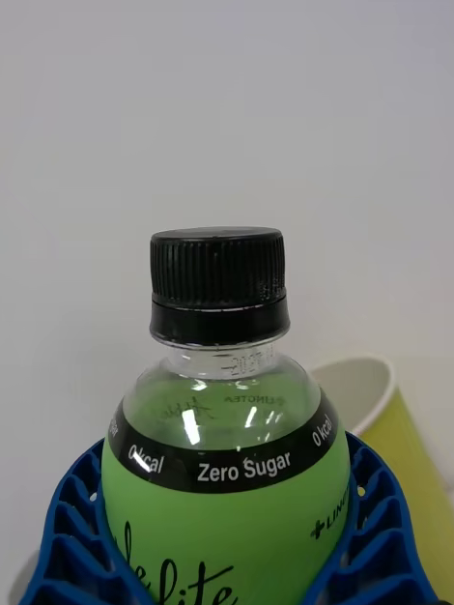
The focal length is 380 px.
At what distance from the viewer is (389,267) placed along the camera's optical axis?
454 millimetres

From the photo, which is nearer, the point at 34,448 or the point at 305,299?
the point at 305,299

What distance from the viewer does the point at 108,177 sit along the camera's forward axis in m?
0.470

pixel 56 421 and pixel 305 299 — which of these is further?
pixel 56 421

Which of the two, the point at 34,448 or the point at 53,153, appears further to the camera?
the point at 34,448

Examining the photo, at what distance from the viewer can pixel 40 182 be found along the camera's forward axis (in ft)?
1.558

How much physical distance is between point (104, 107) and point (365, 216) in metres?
0.340

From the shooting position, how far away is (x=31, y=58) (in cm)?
45.5

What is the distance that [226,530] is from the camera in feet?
0.286

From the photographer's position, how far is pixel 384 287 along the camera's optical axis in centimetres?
45.9

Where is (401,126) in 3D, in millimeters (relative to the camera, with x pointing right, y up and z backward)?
(199, 202, -430)

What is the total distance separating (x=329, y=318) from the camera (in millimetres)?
470

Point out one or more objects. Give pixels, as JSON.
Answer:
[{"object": "ridged black screw cap", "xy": [218, 267]}]

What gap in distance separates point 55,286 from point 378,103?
1.478 ft

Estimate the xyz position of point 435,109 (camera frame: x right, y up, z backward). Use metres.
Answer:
(0.235, 0.218, -0.424)

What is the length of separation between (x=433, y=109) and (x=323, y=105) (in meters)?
0.123

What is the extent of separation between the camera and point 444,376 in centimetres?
46.9

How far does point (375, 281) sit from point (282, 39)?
301 mm
